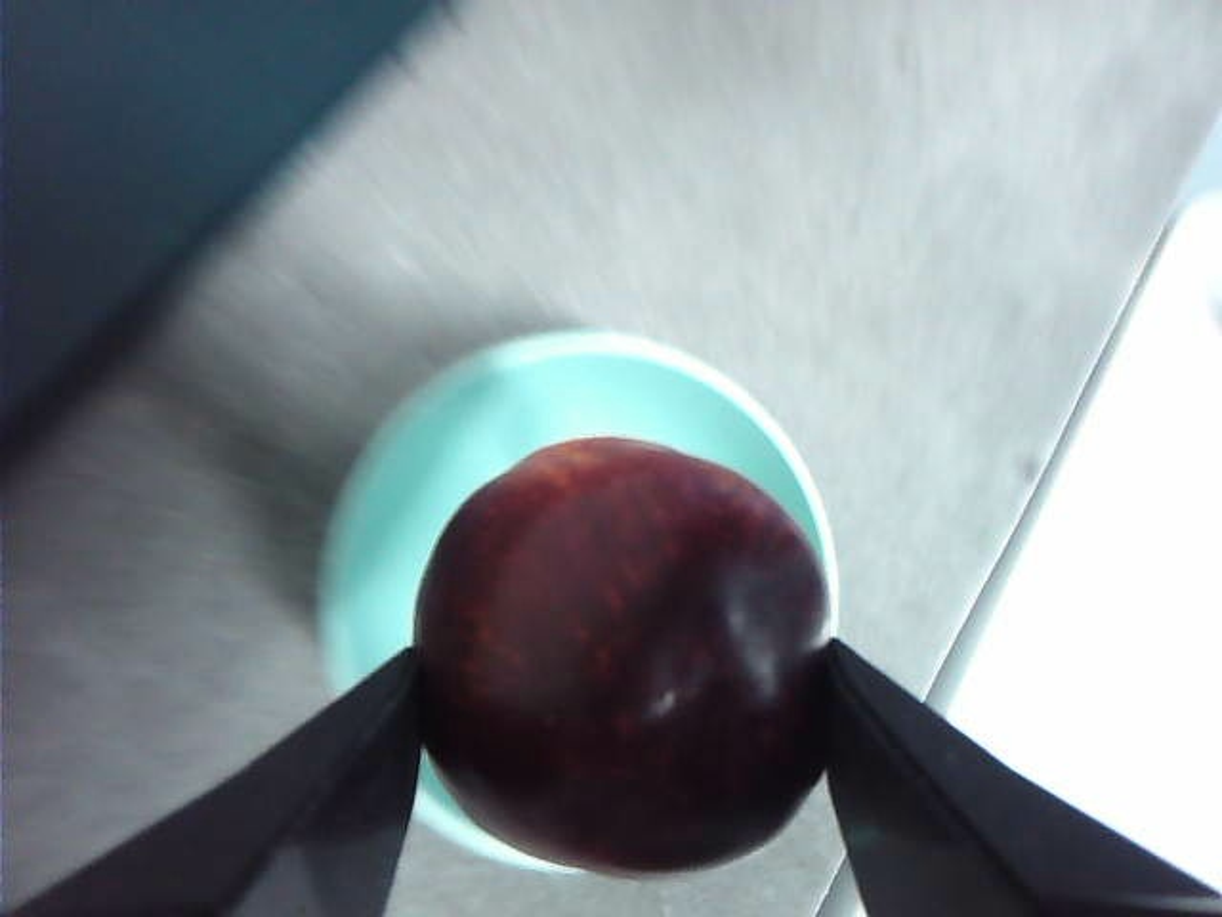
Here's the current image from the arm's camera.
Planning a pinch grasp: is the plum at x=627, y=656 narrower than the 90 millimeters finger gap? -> yes
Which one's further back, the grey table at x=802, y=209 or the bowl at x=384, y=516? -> The grey table is farther.
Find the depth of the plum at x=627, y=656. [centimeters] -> 9.7 centimeters.
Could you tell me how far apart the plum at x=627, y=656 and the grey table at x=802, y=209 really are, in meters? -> approx 0.239 meters
